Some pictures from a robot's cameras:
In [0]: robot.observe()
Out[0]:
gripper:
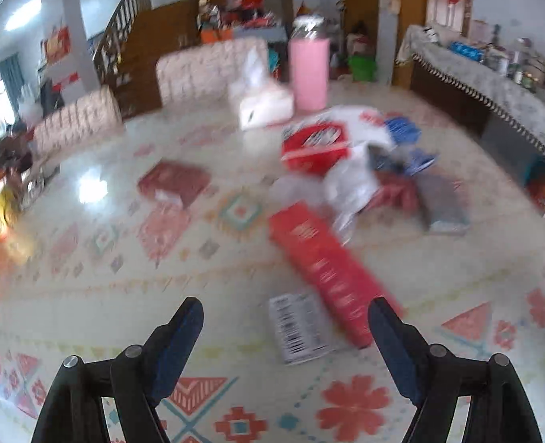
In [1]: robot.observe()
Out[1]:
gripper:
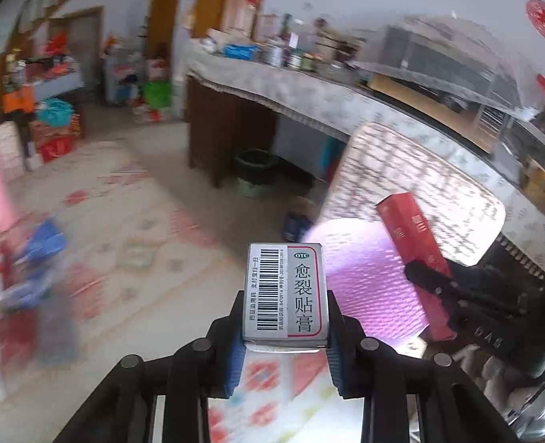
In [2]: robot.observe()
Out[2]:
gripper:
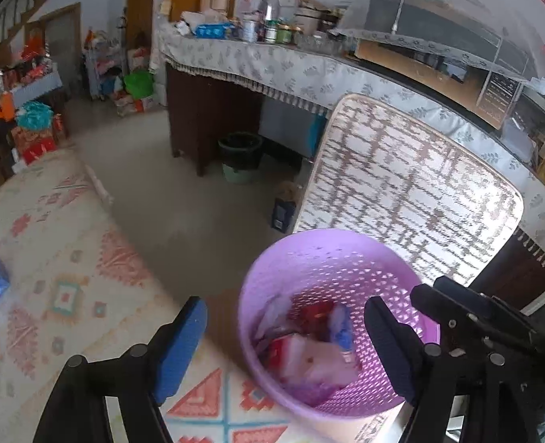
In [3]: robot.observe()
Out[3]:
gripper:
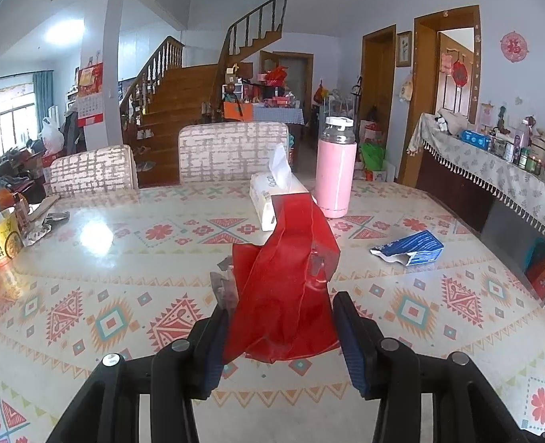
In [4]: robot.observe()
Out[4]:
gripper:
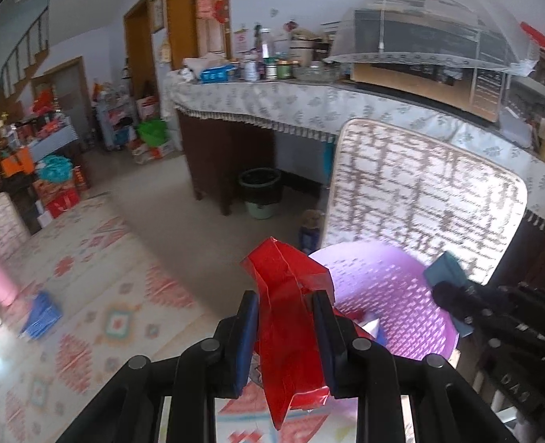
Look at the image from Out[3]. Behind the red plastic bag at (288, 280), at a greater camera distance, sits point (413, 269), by 20.8cm.
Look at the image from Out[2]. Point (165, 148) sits 176.3cm from the camera.
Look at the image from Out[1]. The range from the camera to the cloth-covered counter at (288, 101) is 96.0cm.
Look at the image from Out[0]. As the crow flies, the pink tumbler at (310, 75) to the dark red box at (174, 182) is 29.1cm.
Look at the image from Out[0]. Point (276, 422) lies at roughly 12.9cm from the camera.
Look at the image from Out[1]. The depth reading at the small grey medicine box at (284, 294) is 9.9cm.
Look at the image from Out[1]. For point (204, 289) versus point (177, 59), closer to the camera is point (204, 289).
